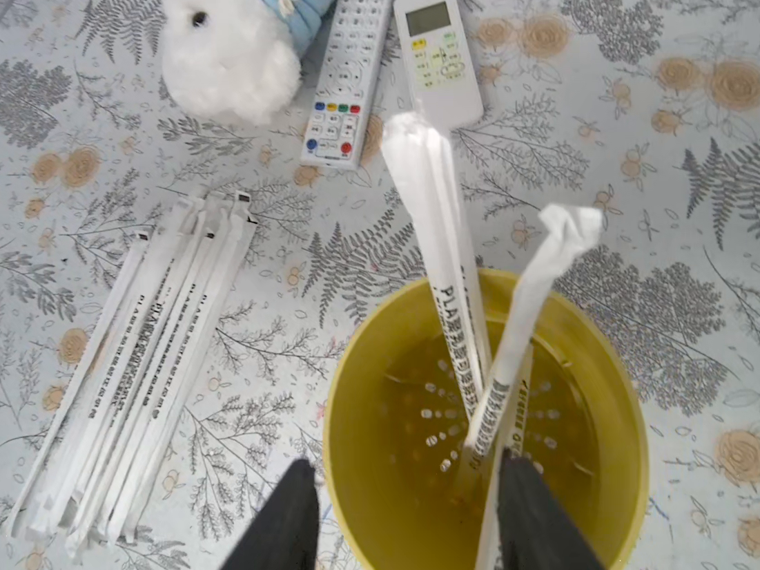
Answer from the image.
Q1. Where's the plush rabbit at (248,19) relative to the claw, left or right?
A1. left

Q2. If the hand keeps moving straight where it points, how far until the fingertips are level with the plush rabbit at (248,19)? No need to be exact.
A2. 12 in

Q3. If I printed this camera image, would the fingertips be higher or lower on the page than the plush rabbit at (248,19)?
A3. lower

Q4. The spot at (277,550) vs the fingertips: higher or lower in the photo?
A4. lower

